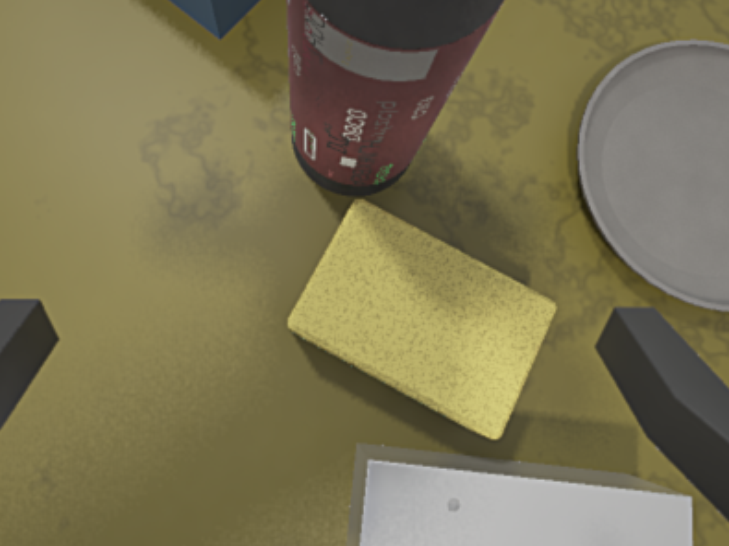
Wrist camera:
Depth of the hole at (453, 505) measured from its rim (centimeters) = 0.3
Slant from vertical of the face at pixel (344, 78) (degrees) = 0
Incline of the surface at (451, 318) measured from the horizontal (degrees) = 0
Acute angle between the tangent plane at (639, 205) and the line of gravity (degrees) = 90
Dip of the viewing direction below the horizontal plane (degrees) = 77
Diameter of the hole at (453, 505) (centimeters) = 0.5
